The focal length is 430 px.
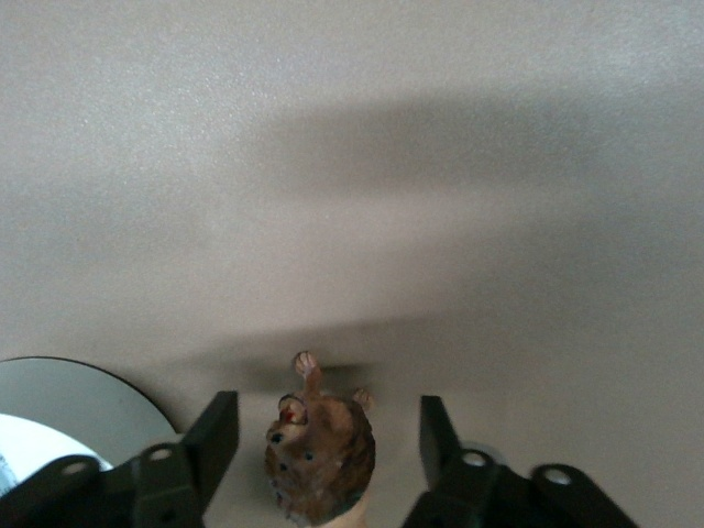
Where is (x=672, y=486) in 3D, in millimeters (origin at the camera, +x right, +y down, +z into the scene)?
(155, 106, 207)

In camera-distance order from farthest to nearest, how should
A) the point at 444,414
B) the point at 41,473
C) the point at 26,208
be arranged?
the point at 26,208
the point at 444,414
the point at 41,473

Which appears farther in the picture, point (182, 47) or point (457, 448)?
point (182, 47)

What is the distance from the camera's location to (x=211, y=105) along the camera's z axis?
0.496 ft

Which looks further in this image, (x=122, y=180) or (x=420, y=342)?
(x=420, y=342)

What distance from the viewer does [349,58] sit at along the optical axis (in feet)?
0.483

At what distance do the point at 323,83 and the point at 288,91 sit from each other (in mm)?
13

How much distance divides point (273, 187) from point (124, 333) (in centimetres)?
9.0

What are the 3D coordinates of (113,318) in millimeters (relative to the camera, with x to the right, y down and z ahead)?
(-100, 21, 176)

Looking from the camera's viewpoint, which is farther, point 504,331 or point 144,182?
point 504,331

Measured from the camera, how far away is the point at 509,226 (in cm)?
16.6

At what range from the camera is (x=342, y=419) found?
0.128 meters

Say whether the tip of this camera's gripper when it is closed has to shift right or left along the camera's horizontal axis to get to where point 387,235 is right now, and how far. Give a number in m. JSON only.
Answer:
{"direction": "right", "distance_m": 0.023}

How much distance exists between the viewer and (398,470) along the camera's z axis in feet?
0.661

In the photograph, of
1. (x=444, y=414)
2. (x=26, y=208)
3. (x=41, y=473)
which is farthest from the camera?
(x=26, y=208)

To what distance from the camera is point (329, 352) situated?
0.597 feet

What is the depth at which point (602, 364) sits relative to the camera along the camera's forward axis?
0.185 m

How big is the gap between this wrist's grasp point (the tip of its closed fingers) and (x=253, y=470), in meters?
0.062

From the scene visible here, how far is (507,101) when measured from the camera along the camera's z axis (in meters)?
0.152

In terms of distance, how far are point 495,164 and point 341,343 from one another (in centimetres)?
9.4

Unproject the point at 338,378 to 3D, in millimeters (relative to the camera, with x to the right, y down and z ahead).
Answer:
(-7, 48, 186)

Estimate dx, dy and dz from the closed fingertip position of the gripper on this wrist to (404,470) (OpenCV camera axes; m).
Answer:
(0.034, 0.033, 0.037)

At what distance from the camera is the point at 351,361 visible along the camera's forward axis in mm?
183

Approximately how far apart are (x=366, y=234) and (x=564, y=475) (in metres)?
0.101

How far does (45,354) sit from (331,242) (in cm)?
13.3

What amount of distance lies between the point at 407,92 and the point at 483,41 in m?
0.031

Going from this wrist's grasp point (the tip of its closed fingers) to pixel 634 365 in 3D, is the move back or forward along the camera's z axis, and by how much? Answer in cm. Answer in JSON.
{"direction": "forward", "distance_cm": 2.2}
